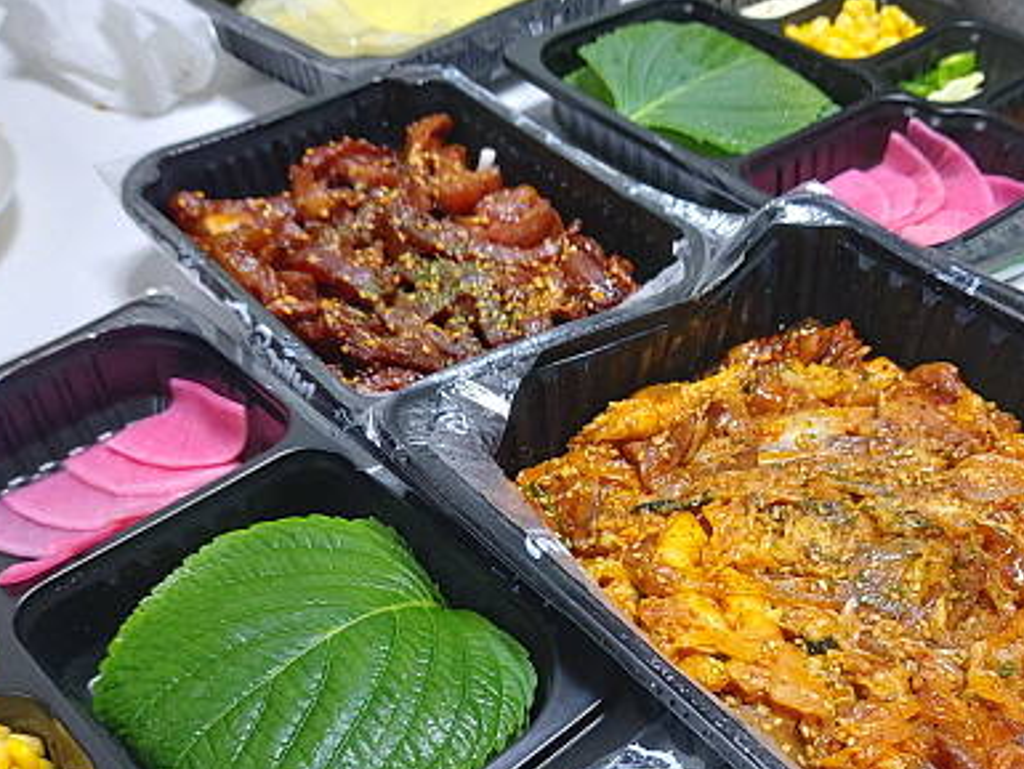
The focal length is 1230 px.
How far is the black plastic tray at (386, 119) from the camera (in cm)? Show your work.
Opposite edges: (119, 189), (708, 251)
Real size ~ 23.6 cm
Apparent size = sqrt((708 - 119)**2 + (251 - 189)**2) = 592 px
Depth = focal length * real size / apparent size = 1230 * 23.6 / 592 = 49.0 cm
